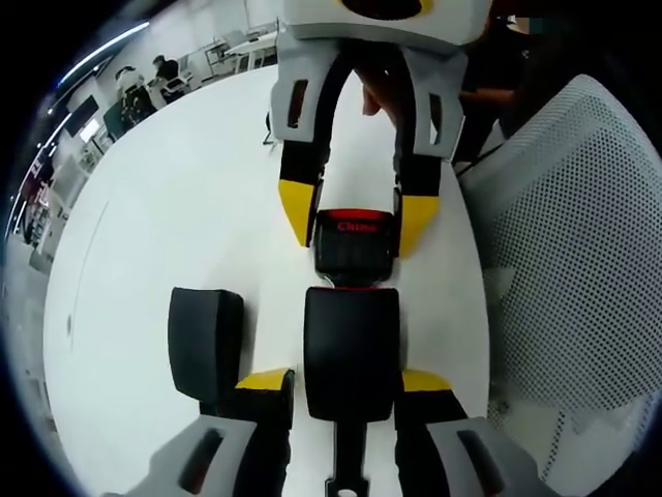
Estimate how far from the lens the spot at pixel column 365, row 325 is.
(a) 10.5 centimeters
(b) 6.4 centimeters
a

what depth is the spot at pixel column 431, row 346 at
(a) 12.5 centimeters
(b) 47.5 centimeters
(c) 24.4 centimeters
(d) 6.4 centimeters
a

What depth does the camera see the spot at pixel column 207, row 378 at?
(a) 2.3 centimeters
(b) 10.1 centimeters
(c) 1.1 centimeters
(d) 4.8 centimeters
b

Which is at less depth: the spot at pixel column 464, row 269 or the spot at pixel column 216, row 424?
(a) the spot at pixel column 464, row 269
(b) the spot at pixel column 216, row 424
b

The spot at pixel column 167, row 290 — depth?
(a) 53.8 centimeters
(b) 28.5 centimeters
(c) 15.1 centimeters
c

Looking at this photo, what's the depth of the spot at pixel column 164, row 367?
(a) 6.1 centimeters
(b) 12.5 centimeters
(c) 25.8 centimeters
b

